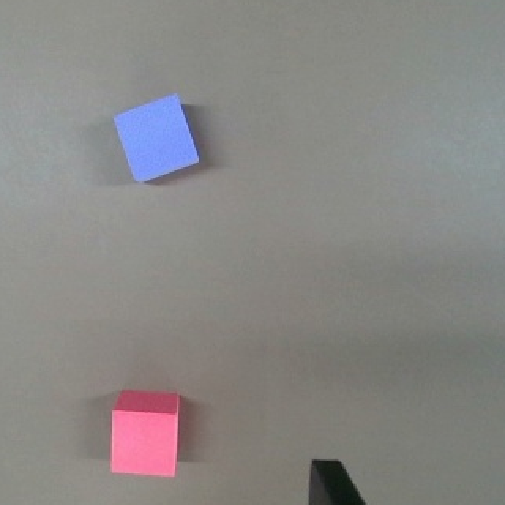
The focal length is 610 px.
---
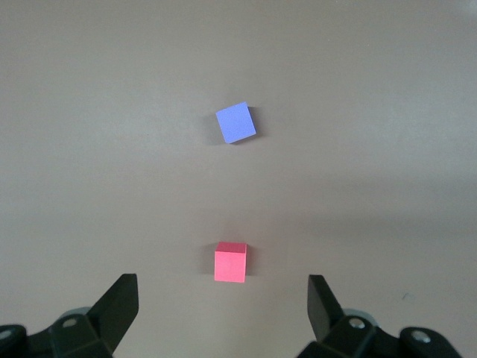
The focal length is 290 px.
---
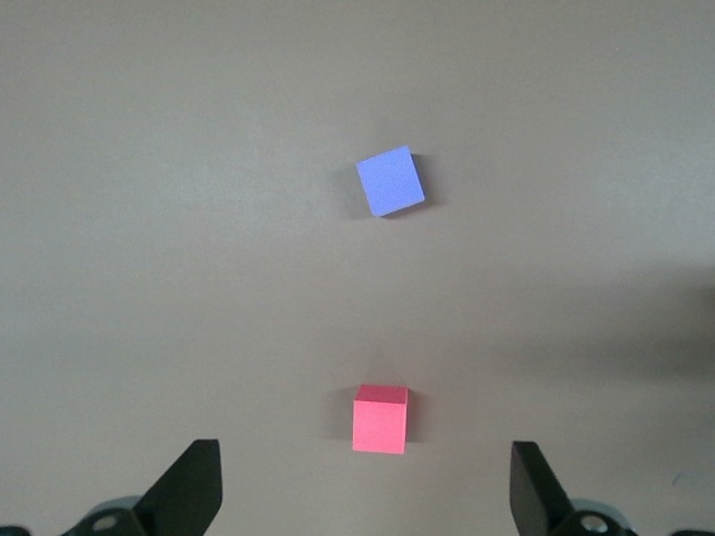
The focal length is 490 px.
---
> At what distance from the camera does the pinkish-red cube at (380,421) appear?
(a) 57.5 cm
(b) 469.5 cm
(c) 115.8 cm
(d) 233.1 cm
(a)
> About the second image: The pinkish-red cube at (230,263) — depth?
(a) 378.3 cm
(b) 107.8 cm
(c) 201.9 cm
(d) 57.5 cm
(d)
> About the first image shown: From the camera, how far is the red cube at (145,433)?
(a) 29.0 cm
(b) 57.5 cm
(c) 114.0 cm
(b)
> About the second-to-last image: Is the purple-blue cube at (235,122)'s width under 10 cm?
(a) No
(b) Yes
(b)
